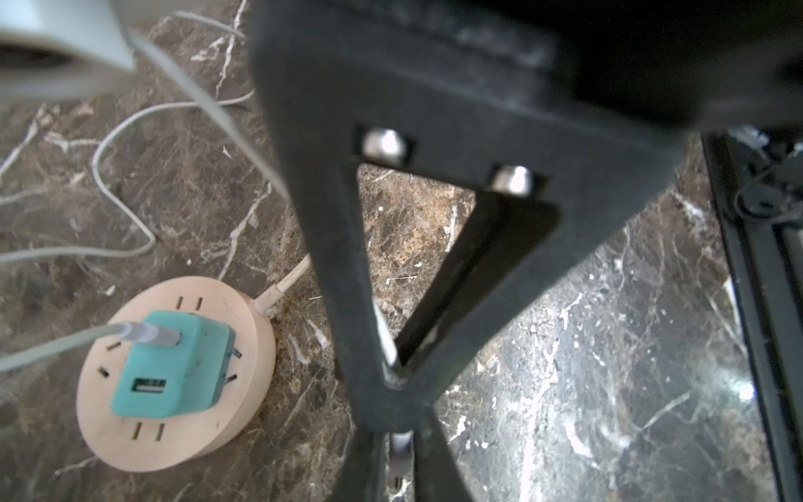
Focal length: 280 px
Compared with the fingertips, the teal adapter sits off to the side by 95 mm left.
